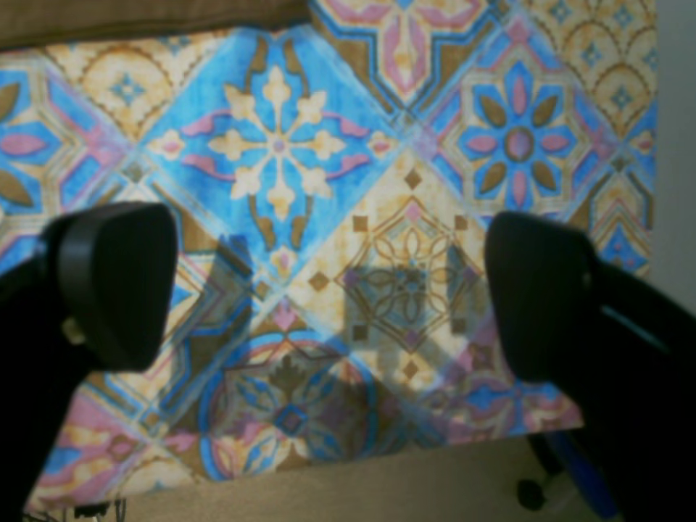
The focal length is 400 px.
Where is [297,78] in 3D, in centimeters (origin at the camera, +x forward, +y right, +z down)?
(17.7, -2.3, -8.2)

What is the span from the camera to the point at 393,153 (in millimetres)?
191

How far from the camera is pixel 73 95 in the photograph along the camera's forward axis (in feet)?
0.507

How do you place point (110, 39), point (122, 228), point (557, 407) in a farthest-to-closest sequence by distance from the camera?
point (557, 407) → point (110, 39) → point (122, 228)

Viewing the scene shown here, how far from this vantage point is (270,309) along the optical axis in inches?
7.19

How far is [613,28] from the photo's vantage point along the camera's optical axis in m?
0.217

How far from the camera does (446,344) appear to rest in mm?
208

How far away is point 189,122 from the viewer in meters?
0.167

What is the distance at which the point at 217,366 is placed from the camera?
0.178 metres

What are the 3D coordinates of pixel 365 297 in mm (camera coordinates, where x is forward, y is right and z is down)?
(194, 8, 18)

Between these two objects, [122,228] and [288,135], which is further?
[288,135]

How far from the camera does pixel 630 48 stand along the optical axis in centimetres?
22.1

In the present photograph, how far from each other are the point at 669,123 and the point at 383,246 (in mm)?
183

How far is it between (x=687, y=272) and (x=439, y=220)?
16.5 centimetres

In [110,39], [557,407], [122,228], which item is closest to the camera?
[122,228]

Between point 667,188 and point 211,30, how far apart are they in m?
0.257

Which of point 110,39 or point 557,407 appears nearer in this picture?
point 110,39

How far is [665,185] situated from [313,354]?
0.727 ft

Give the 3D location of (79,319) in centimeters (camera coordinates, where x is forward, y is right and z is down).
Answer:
(6.1, -4.3, 0.9)

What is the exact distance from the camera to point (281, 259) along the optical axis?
0.597 ft

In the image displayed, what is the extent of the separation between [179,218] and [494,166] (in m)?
0.154

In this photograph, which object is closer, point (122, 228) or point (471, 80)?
point (122, 228)

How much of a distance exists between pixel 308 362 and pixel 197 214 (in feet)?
0.281
